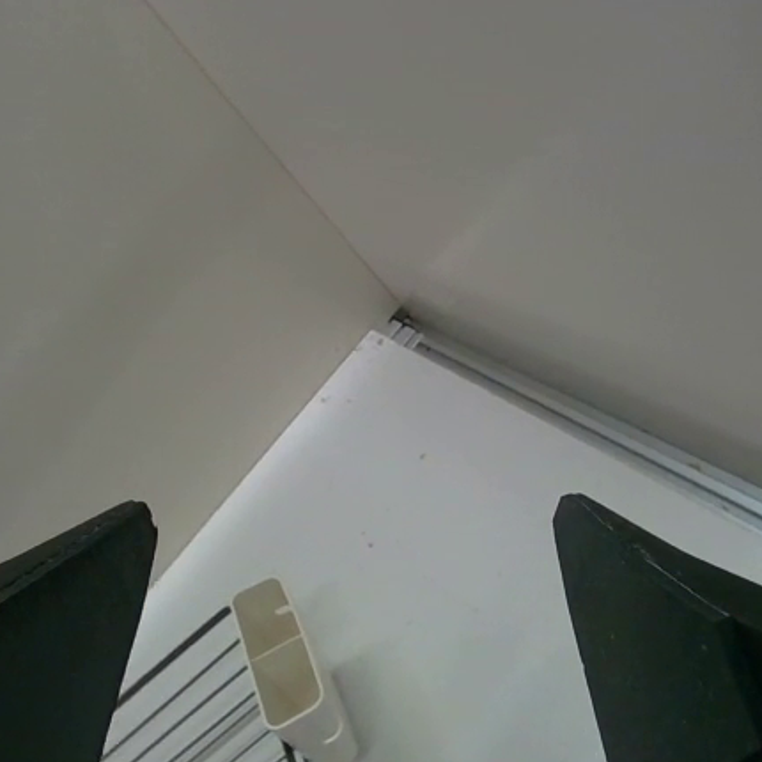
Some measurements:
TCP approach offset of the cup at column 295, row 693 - 10.0 cm
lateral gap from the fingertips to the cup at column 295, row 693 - 5.6 cm left
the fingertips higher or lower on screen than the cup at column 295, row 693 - higher
